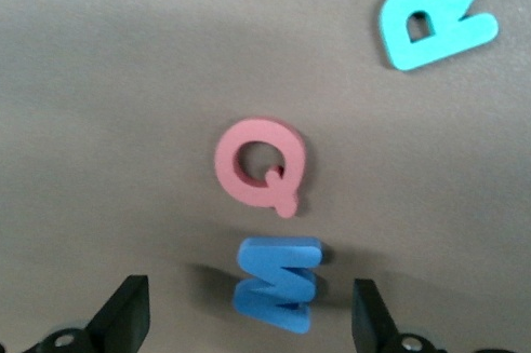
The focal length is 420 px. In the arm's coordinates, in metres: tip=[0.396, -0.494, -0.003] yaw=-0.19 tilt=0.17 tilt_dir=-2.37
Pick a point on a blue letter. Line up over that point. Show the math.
Blue letter: at (276, 283)
Spot straight below the gripper: (250, 305)
Error right in the picture: about 0.010 m
Error up in the picture: about 0.010 m
Picture right, in the arm's axes = (cos(yaw), sin(yaw)) = (cos(-0.19), sin(-0.19)) = (0.982, -0.189)
Picture up, in the arm's axes = (-sin(yaw), cos(yaw)) = (0.189, 0.982)
Move = error right * picture right + error up * picture up = 0.010 * (0.982, -0.189) + 0.010 * (0.189, 0.982) = (0.012, 0.008) m
New position = tip + move = (0.396, -0.494) + (0.012, 0.008) = (0.408, -0.486) m
Length of the move = sqrt(0.012^2 + 0.008^2) = 0.014 m
Lined up to begin with (within 0.02 m)? 0.014 < 0.02, so yes
